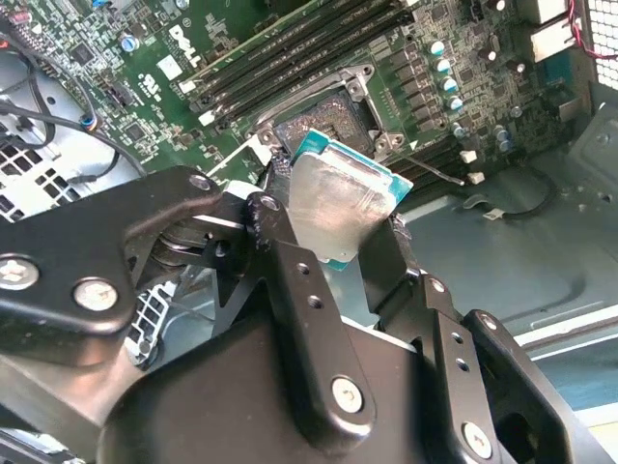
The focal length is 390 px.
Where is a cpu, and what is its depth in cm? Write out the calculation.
Pixel: (337, 205)
Edge pixels: (290, 177), (376, 227)
Size in pixels = sqrt((376 - 290)^2 + (227 - 177)^2) = 99 px
Actual size: about 4.0 cm
Depth = focal length * actual size / size in pixels = 390 * 4.0 / 99 = 15.8 cm
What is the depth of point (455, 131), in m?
0.273
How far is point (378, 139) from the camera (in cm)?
27.9
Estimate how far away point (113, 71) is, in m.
0.259
